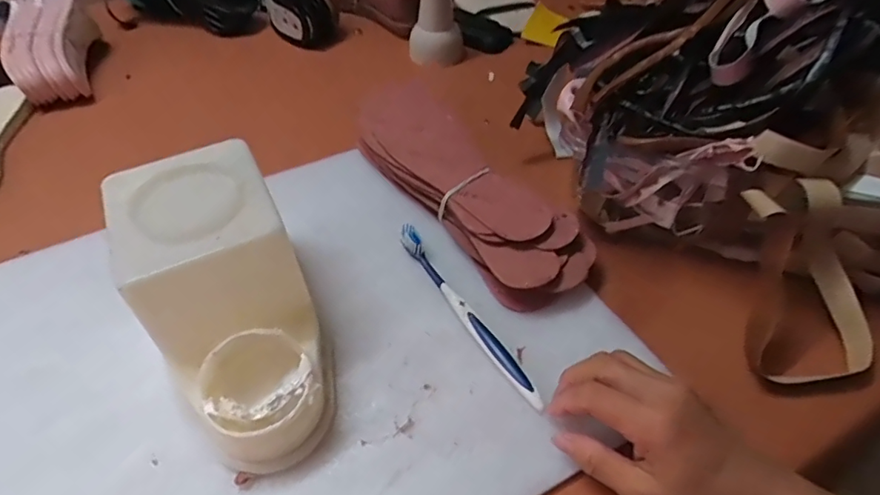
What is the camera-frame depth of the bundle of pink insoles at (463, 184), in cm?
51.0
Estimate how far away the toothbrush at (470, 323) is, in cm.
42.2
